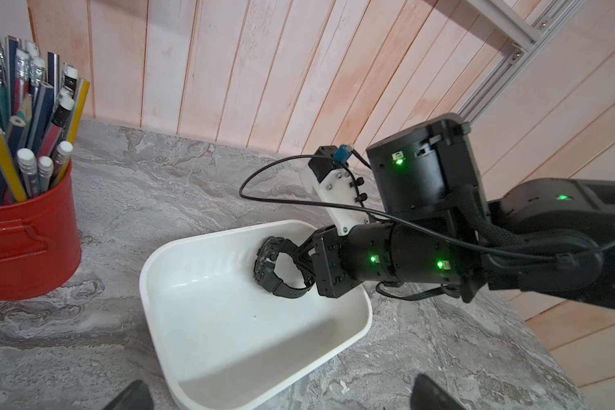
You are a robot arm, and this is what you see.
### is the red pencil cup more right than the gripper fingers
no

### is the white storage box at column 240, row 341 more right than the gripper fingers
no

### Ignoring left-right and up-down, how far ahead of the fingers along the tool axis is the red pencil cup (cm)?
11.8 cm

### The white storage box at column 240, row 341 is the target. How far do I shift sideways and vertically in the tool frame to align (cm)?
left: 4.5 cm, down: 14.8 cm

